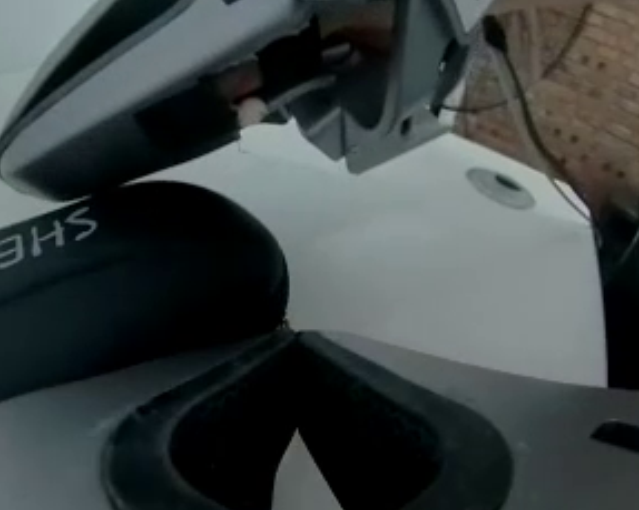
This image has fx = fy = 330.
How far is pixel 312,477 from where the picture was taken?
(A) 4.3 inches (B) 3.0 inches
(A) 4.3 inches
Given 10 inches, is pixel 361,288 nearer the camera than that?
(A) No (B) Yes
(B) Yes
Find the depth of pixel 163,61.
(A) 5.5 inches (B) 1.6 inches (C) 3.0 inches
(C) 3.0 inches
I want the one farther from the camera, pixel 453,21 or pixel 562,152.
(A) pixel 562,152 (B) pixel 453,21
(A) pixel 562,152
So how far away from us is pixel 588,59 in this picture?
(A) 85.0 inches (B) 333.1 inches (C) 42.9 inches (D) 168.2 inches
(C) 42.9 inches
